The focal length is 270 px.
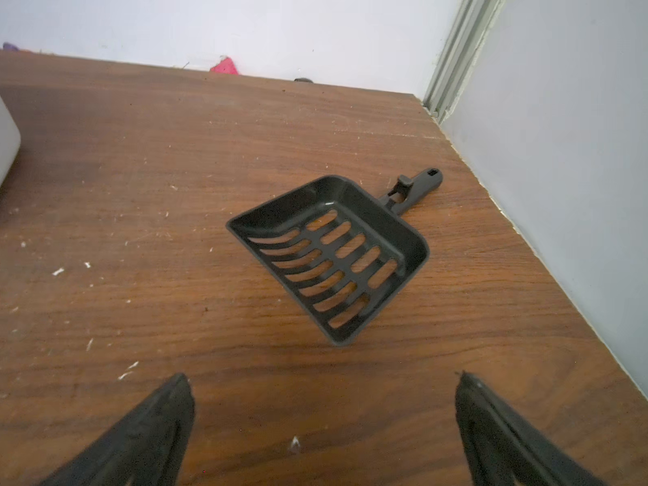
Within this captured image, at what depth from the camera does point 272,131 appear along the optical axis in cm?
30.1

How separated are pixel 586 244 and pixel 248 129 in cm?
36.3

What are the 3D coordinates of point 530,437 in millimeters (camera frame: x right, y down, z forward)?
(51, 45, 69)

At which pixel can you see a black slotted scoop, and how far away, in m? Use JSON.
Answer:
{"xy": [334, 260], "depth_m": 0.201}

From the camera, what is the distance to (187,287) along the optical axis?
17.3 centimetres

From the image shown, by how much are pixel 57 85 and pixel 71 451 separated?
0.337 m

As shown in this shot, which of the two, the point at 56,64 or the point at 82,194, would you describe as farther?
the point at 56,64

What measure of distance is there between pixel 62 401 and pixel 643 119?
1.440ft

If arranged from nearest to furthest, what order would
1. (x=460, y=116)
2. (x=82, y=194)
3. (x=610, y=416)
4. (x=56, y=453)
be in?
(x=56, y=453), (x=610, y=416), (x=82, y=194), (x=460, y=116)

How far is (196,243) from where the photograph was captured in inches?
7.63

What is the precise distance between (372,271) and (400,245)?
3.1 centimetres

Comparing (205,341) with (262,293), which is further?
(262,293)

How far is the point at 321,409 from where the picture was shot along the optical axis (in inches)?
5.74

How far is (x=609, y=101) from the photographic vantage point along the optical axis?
25.3cm

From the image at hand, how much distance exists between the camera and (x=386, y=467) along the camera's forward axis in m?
0.137

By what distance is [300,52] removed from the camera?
37.8cm

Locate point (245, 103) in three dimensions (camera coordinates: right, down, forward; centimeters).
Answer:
(-9.6, -16.0, 32.8)

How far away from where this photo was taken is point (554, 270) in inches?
12.15
